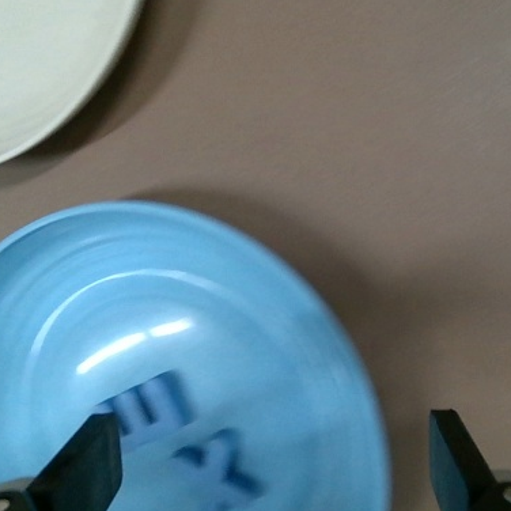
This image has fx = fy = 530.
Determine how far the end effector tips are from the plate at column 105, row 299.
=> Close to 10.0 cm.
